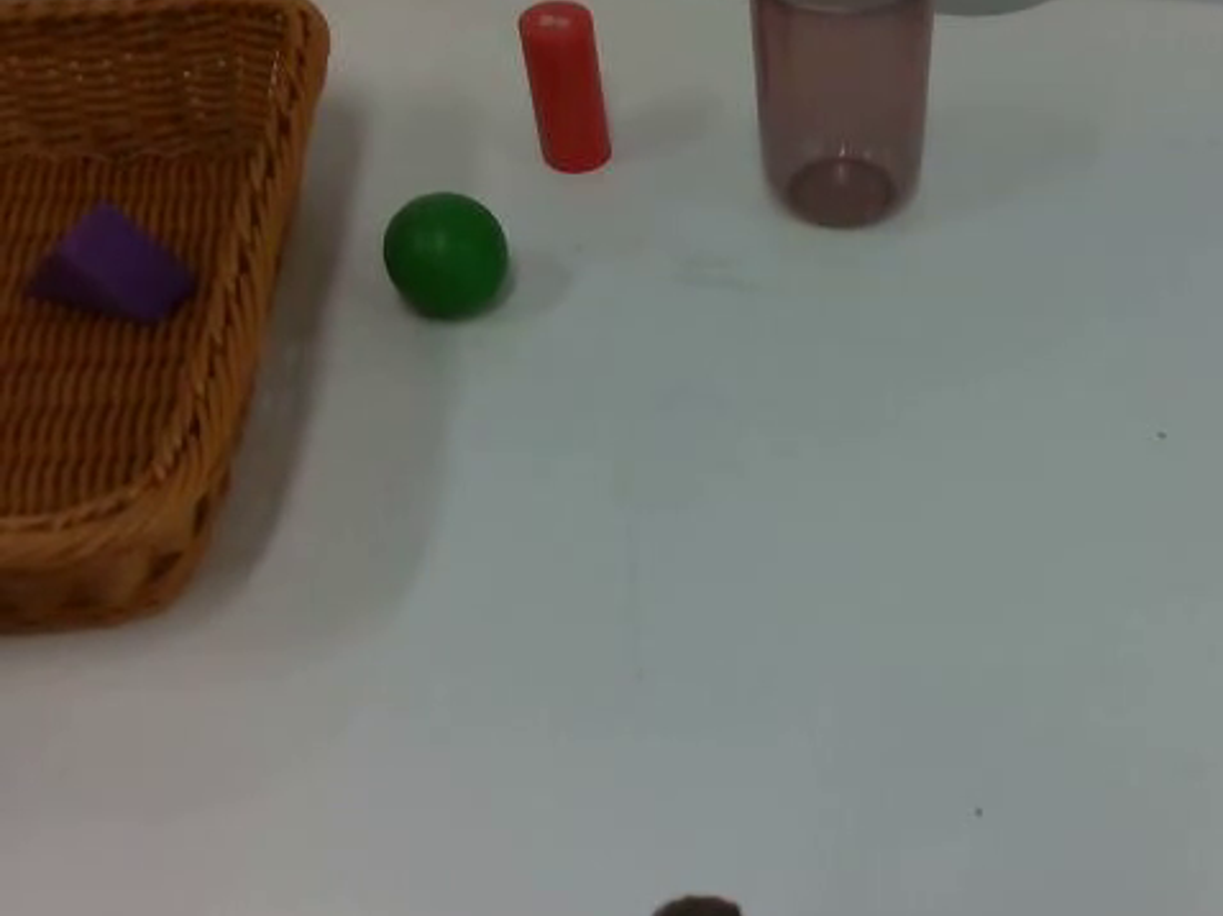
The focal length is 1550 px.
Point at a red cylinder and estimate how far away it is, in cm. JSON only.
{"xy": [559, 37], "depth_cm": 61.1}
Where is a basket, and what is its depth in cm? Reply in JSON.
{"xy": [162, 106], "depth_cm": 62.8}
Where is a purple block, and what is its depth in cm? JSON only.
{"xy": [111, 267], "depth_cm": 55.6}
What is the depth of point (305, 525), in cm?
51.9
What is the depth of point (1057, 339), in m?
0.582
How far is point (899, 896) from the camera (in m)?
0.425
